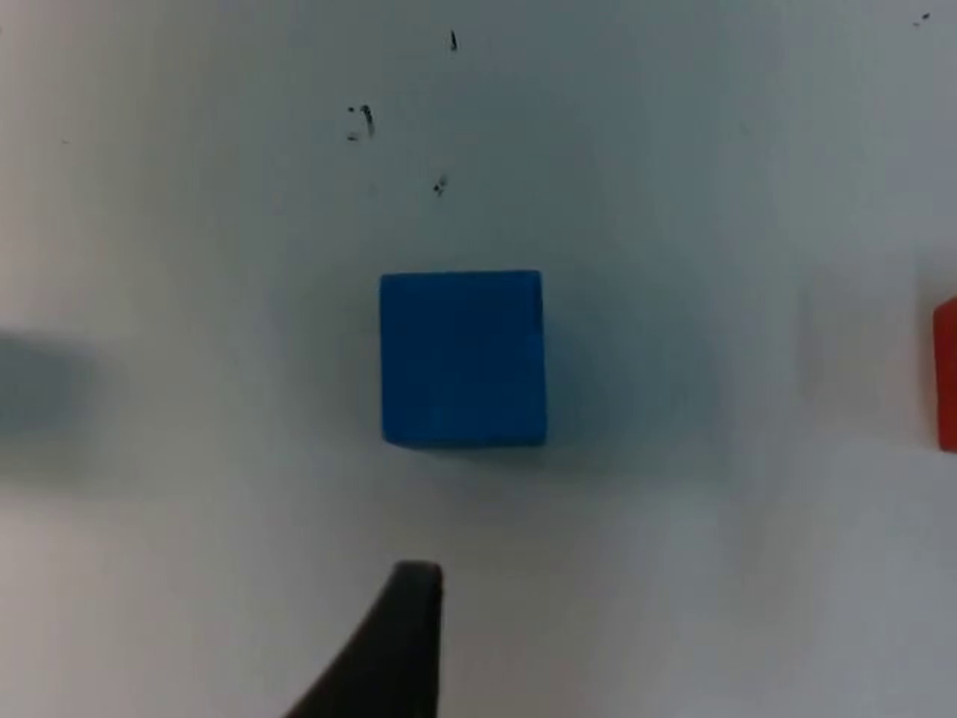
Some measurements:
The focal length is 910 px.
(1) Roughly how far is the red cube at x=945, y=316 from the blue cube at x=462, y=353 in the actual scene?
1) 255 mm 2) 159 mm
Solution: 2
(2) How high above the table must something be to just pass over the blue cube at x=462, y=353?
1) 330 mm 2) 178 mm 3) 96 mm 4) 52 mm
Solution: 4
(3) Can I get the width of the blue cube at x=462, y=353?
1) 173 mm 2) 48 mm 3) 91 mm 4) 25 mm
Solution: 2
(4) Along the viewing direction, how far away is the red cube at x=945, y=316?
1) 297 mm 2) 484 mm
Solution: 1
